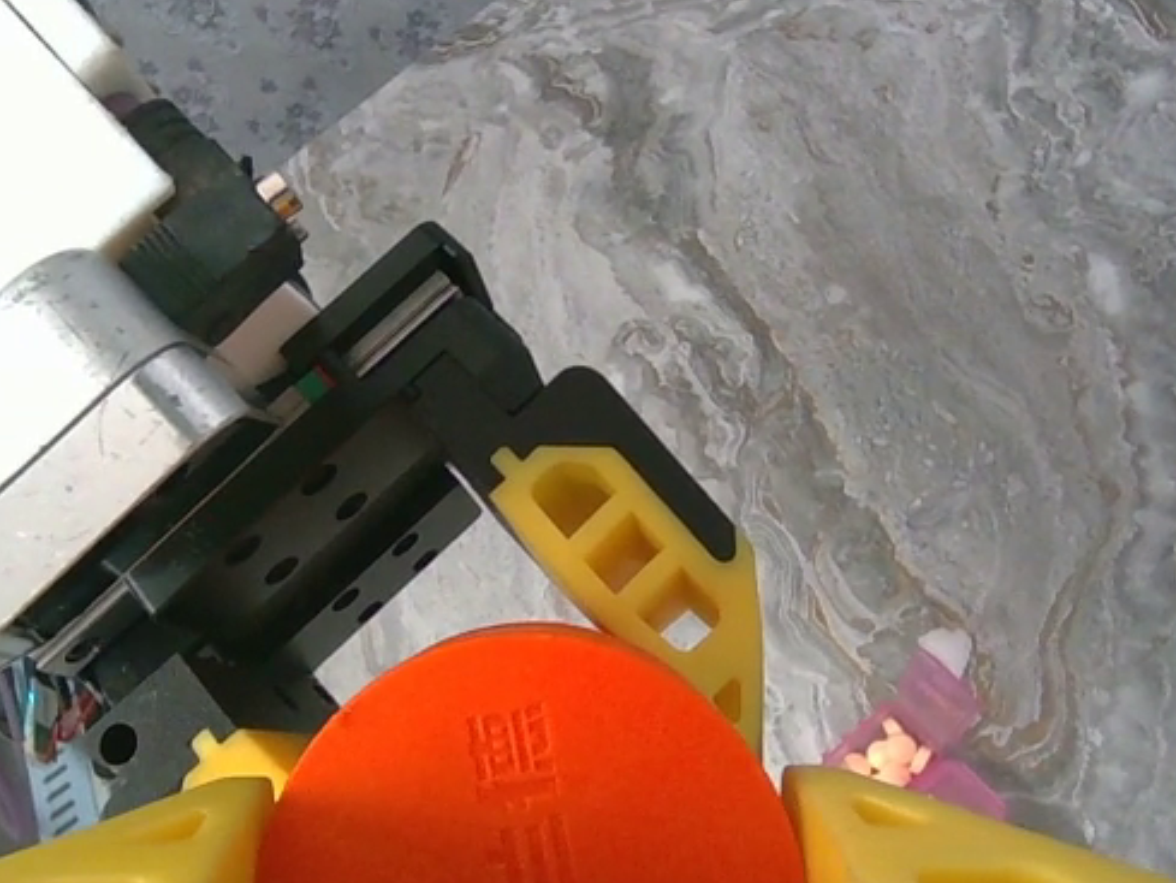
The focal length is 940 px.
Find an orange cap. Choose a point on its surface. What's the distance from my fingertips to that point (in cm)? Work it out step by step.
Where the fingertips would meet: at (528, 821), depth ≈ 9.3 cm
Orange cap: at (527, 843), depth ≈ 7.9 cm
Forward = object depth − fingertip depth = 7.9 − 9.3 = -1.4 cm
Right of the fingertips ≈ 0.0 cm
Down from the fingertips ≈ -0.3 cm
Straight-line distance = √(forward² + right² + down²) = √((-1.4)² + 0.0² + (-0.3)²) = 1.4 cm
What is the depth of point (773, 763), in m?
0.382
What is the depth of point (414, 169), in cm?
61.7
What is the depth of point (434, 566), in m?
0.484
